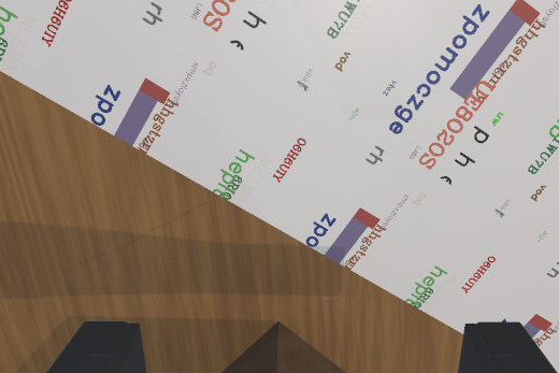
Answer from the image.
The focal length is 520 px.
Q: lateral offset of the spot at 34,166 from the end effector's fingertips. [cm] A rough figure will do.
left 6 centimetres
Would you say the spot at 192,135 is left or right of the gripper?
left
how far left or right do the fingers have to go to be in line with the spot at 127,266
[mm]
left 41 millimetres
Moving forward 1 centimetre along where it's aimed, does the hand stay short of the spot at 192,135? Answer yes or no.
yes
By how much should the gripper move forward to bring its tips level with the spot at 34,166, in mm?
25 millimetres
